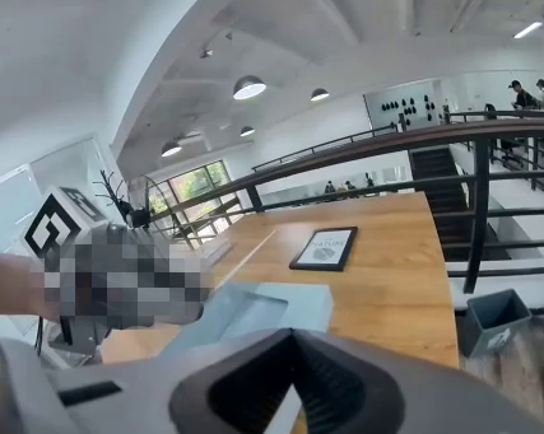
how far apart the point at column 315, row 189 and the point at column 316, row 234
Answer in inches.

245.0

Hey, which is nearer the camera, the point at column 395, row 269 or the point at column 427, row 87?

point at column 395, row 269

Would you say the point at column 129, row 175 sits under 100 inches away from the camera?

nope

Seen from the camera, which is farther off, the point at column 306, row 164 or the point at column 316, row 234?

point at column 306, row 164

